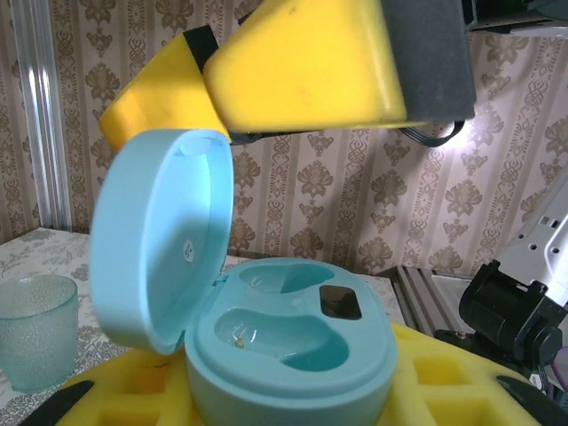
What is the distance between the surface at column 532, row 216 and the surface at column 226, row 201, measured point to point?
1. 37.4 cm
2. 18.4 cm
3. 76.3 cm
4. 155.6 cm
1

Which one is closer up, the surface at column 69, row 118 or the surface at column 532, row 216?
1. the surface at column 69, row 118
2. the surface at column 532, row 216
2

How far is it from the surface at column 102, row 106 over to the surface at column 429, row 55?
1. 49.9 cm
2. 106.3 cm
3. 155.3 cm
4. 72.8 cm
4

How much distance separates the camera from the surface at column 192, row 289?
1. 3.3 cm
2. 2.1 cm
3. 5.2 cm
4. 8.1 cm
4

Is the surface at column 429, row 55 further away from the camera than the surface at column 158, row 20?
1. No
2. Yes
1

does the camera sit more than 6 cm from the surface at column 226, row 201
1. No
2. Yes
2

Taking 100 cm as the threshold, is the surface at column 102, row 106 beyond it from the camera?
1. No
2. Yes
1

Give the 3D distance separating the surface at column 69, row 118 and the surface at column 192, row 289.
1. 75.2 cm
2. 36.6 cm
1

